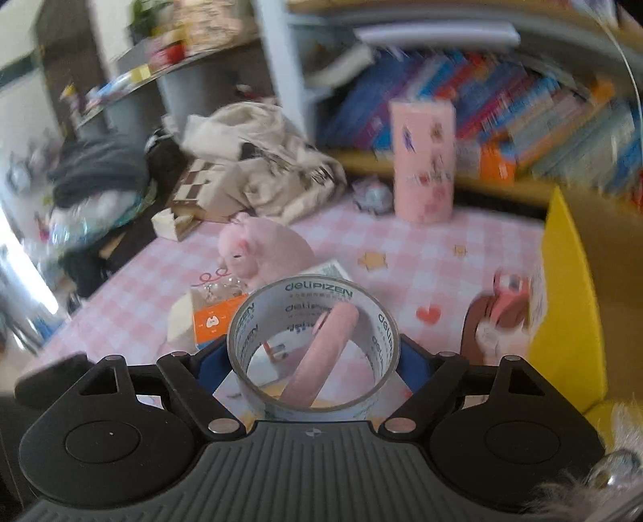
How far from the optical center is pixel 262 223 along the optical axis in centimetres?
29.2

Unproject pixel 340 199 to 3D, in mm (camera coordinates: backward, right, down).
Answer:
(-482, 50, -113)

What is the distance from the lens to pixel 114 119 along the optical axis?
0.812m

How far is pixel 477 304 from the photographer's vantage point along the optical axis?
275mm

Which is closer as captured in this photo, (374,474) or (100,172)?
(374,474)

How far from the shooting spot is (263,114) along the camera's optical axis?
0.466 metres

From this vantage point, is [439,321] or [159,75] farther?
[159,75]

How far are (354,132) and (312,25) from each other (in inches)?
9.25

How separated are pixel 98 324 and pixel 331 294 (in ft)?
1.289

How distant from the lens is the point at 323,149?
556 mm

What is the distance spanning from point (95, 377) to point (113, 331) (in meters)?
0.348

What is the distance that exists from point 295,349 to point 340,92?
0.458 metres

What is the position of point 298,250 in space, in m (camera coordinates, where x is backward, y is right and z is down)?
(-0.301, -0.012, -0.018)

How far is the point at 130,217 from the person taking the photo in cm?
51.9

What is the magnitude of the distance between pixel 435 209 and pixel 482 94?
219mm

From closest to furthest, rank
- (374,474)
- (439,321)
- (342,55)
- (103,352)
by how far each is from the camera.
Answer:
(374,474), (439,321), (103,352), (342,55)

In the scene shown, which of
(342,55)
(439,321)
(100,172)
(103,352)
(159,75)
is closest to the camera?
(439,321)

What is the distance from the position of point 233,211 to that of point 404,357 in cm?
41.5

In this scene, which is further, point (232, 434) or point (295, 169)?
point (295, 169)

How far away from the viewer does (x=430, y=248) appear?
355 millimetres

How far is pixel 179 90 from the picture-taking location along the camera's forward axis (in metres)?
0.653

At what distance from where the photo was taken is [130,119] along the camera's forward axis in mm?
865

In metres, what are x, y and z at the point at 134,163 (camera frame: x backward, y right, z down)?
(-0.488, -0.342, -0.205)
